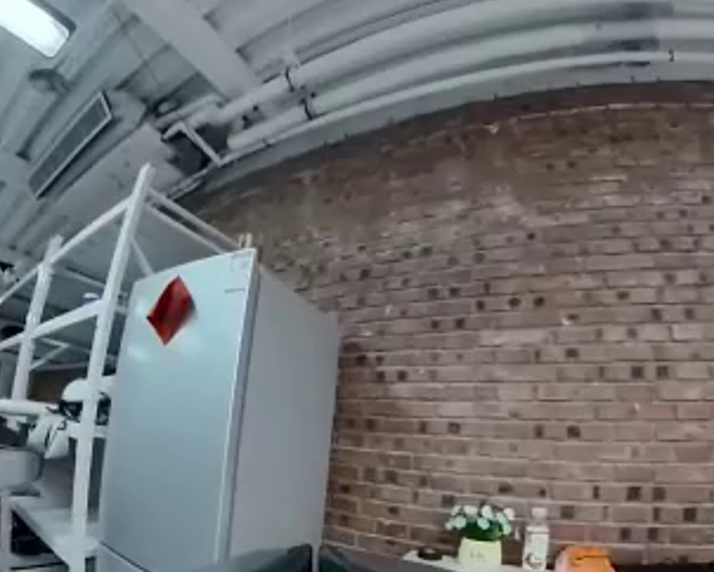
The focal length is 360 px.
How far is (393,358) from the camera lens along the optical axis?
1.266 meters

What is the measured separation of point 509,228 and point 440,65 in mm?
722

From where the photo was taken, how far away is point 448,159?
1.534 metres

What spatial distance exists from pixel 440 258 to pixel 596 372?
0.658 m

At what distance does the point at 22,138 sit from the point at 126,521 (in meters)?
2.934

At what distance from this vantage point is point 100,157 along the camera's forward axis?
1990 mm

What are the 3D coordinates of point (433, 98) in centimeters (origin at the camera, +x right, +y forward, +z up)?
(36.0, 165.3, 87.9)

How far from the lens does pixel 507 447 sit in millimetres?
987

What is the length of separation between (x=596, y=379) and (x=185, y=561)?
1.233 meters

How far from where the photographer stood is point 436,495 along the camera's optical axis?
3.281ft

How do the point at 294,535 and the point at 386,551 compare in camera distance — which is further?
the point at 386,551

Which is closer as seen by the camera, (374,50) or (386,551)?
(386,551)

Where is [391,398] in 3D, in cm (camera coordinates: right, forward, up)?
(12.5, 120.6, -38.6)

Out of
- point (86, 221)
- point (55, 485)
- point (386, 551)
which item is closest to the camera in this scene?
point (386, 551)

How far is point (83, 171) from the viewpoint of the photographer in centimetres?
208.1

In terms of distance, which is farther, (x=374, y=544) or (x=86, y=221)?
(x=86, y=221)

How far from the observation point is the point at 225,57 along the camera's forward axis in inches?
67.08

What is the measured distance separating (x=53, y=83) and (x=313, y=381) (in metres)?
2.446

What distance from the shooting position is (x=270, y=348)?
89.2cm

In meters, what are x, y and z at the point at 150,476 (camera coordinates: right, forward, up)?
(-0.531, 0.732, -0.468)

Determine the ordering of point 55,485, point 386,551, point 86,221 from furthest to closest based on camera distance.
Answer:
point 86,221
point 55,485
point 386,551

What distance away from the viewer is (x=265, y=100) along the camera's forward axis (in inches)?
62.77

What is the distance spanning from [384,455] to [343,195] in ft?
3.801
